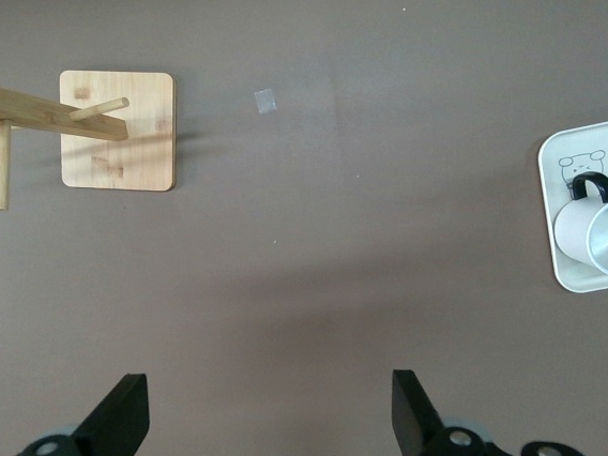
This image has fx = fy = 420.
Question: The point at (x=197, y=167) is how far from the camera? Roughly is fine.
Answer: 577 mm

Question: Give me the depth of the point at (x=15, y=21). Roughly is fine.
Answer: 565 mm

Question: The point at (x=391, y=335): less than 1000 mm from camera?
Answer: yes

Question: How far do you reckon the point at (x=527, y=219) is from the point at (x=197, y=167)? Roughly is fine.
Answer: 458 mm

